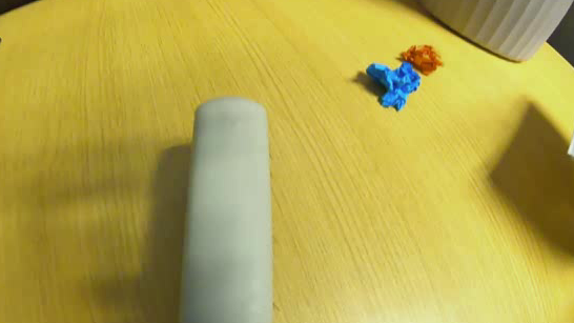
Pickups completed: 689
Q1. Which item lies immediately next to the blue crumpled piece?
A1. An orange crumpled piece lies next to the blue one.

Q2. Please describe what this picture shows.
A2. The picture shows a yellowish wood-grain tabletop with a long grey bar-shaped object in the foreground, small blue and orange crumpled pieces, and part of a white ribbed container at the upper right.

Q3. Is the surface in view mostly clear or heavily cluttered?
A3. Mostly clear

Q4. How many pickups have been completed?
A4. 689 pickups

Q5. Say the depth of the surface at (439, 236).
A5. approximately 19.9cm

Q6. Distance from the surface at (376, 182) to the surface at (50, 189)?
A6. approximately 20.8cm

